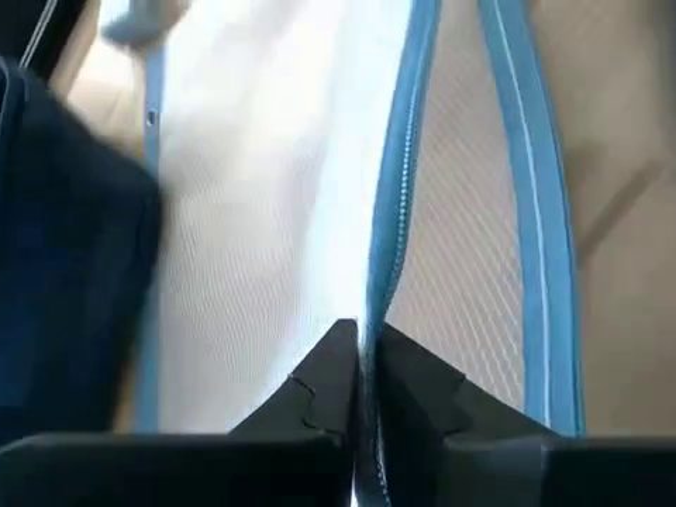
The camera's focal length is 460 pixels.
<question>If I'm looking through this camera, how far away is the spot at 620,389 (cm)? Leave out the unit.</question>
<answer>14.4</answer>
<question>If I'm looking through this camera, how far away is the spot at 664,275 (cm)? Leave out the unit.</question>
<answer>14.4</answer>
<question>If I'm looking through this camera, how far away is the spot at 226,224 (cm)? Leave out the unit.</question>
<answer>25.5</answer>
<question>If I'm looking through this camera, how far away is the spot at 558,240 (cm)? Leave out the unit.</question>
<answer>16.1</answer>
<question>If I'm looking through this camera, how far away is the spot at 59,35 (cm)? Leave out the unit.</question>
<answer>41.9</answer>
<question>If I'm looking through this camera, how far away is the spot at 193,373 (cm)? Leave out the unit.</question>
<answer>24.5</answer>
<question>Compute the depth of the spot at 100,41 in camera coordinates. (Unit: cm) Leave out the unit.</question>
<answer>38.6</answer>
